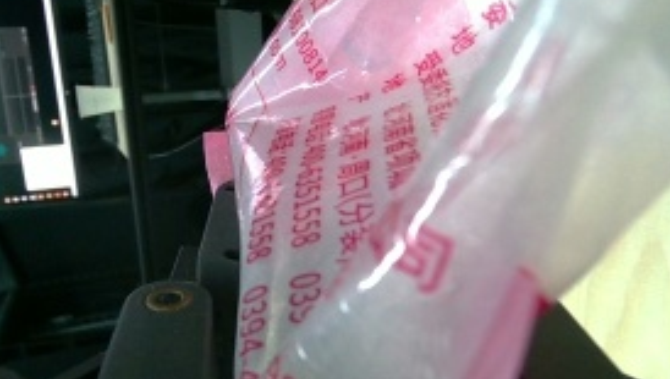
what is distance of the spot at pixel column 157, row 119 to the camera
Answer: The depth is 2079 mm.
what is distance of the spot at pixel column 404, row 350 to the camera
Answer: The depth is 65 mm.
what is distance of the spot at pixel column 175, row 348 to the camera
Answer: The depth is 65 mm.
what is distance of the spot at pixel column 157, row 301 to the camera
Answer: The depth is 76 mm.
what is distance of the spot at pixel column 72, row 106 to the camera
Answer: The depth is 1930 mm.
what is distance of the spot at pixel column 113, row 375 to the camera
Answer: The depth is 59 mm.
